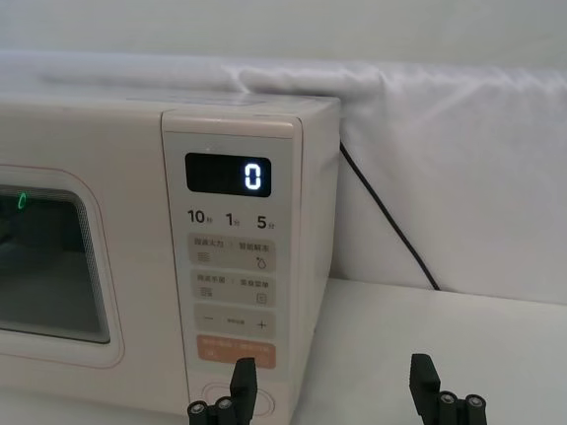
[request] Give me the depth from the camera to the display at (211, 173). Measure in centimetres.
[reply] 23.2 centimetres
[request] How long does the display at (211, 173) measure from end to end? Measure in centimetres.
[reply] 5.1 centimetres
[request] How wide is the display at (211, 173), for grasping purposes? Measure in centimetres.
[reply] 2.3 centimetres
